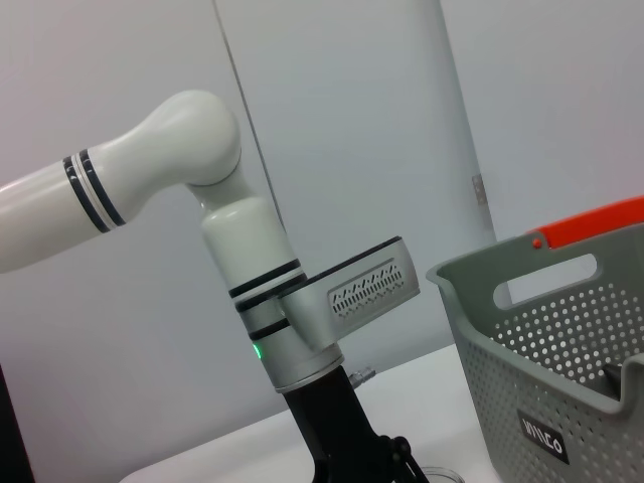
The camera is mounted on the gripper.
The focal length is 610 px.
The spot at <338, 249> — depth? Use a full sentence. The distance from the camera to the spot at <338, 249> is 86.7 centimeters.
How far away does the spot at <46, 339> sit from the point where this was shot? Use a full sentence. The distance from the camera to the spot at <46, 339> comes out to 78.6 centimeters.
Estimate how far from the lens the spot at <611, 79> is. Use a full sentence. The spot at <611, 79> is at a depth of 76.1 centimeters.
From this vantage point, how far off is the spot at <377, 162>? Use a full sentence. Relative to the camera, the spot at <377, 162> sits at a depth of 86.2 centimeters.
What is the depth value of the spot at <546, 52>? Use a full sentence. The camera is separated from the spot at <546, 52> by 78.2 centimeters.
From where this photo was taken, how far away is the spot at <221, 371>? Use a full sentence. Relative to the camera, the spot at <221, 371> sits at a depth of 84.4 centimeters.
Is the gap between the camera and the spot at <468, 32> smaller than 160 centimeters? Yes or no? yes
